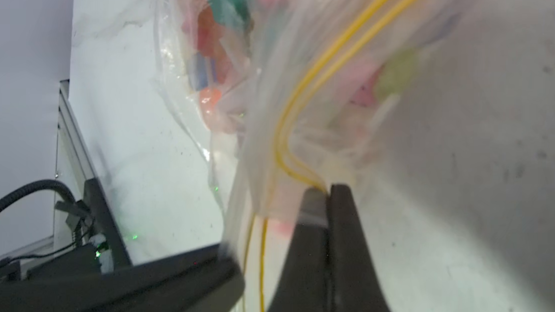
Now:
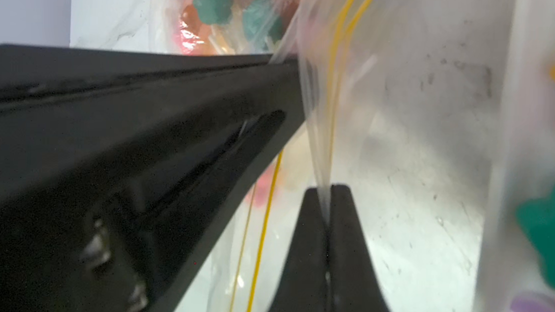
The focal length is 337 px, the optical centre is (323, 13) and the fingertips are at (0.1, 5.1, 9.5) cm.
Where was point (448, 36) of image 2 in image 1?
[553, 125]
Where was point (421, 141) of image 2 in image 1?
[497, 247]
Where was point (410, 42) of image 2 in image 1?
[495, 119]
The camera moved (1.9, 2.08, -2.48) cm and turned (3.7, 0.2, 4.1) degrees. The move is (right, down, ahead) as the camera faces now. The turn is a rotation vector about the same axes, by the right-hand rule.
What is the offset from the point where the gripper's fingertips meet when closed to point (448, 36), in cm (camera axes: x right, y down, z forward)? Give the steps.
Same point in image 1: (553, 125)
Lens distortion: small
Without the rotation = (553, 125) rotated by (-3.7, -0.2, -4.1) degrees = (565, 132)
Shift in x = 565 - 448 = 117 px
Pixels from centre = 565 - 323 = 242 px
Depth = (focal length * move right - pixels from centre * move ahead) / shift = (337 * 1.9 - 242 * (-2.48)) / 117 = (640.3 - (-600.16)) / 117 = 1240.46 / 117 = 10.6 cm
Right of the camera = (x - centre x) * depth / focal length = (448 - 323) * 10.6 / 337 = 3.9 cm
Down from the camera = (y - centre y) * depth / focal length = (36 - 13) * 10.6 / 337 = 0.7 cm
Offset = (right, down, depth) - fingertips = (3.9, 0.7, 10.6) - (0.1, 5.1, 9.5) = (3.8, -4.4, 1.1) cm
Would the fingertips close on that exact spot? no
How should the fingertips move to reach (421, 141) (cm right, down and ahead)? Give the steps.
Same point in image 1: (497, 247)
Lens distortion: small
Without the rotation = (497, 247) rotated by (-3.7, -0.2, -4.1) degrees = (522, 266)
Shift in y = 266 - 141 = 125 px
Pixels from centre = 266 - 13 = 253 px
Depth = (focal length * move down - pixels from centre * move ahead) / shift = (337 * 2.08 - 253 * (-2.48)) / 125 = (700.96 - (-627.44)) / 125 = 1328.4 / 125 = 10.6 cm
Right of the camera ~ 3.1 cm
Down from the camera ~ 3.8 cm
Offset = (right, down, depth) - fingertips = (3.1, 3.8, 10.6) - (0.1, 5.1, 9.5) = (3.0, -1.3, 1.1) cm
Would the fingertips close on that exact spot? no
